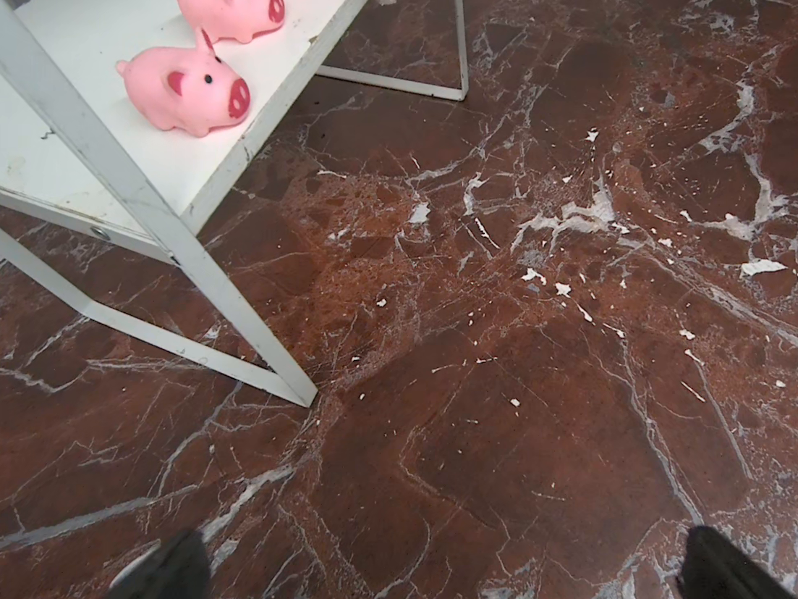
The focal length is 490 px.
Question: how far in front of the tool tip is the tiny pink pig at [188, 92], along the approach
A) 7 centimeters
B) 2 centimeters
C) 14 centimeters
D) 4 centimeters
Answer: C) 14 centimeters

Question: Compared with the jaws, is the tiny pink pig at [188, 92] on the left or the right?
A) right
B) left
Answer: B) left

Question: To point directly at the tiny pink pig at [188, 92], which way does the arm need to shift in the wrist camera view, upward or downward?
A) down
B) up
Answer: B) up

